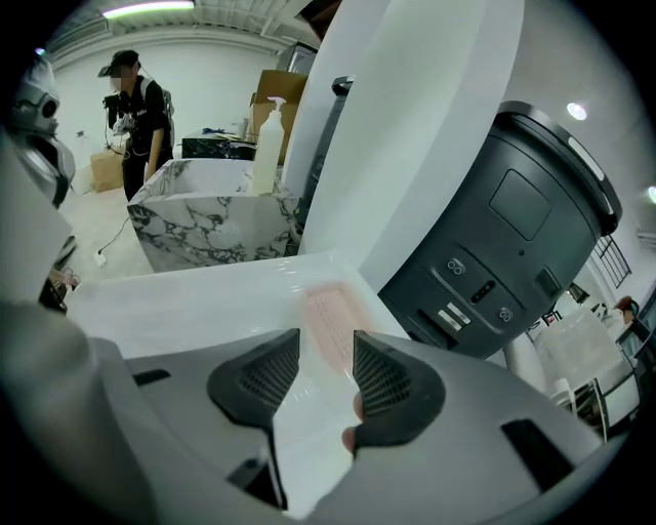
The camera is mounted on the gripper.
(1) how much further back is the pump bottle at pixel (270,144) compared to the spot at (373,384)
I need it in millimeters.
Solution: Approximately 298 millimetres
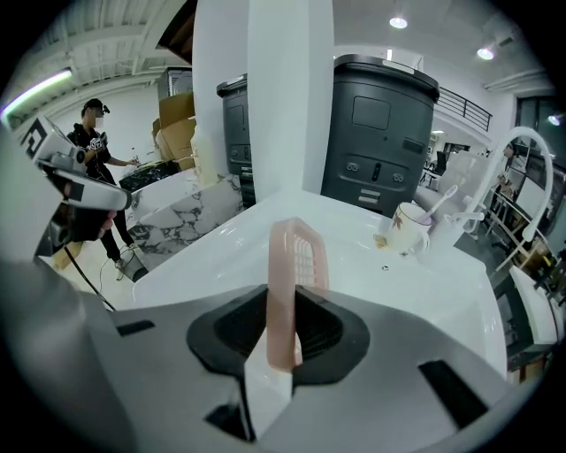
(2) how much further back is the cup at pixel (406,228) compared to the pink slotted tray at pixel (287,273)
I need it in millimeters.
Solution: Approximately 103 millimetres
